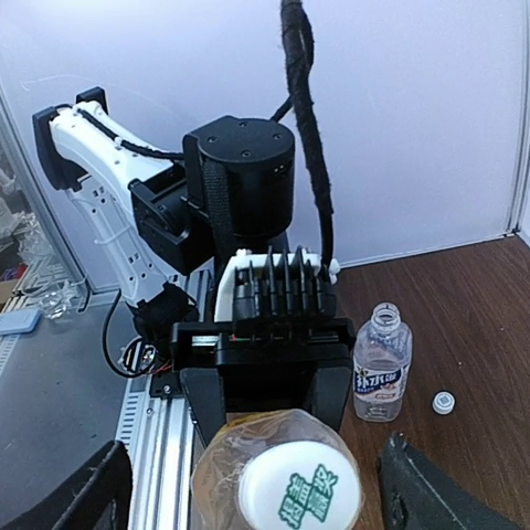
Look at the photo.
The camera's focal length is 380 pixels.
from the fingertips, is the bottle at pixel <382, 348> under 0.2 m away
[A] Yes [B] No

[B] No

Am I to the right of the white cap at pixel <304, 483>, meaning I should slide left?
[A] No [B] Yes

[A] No

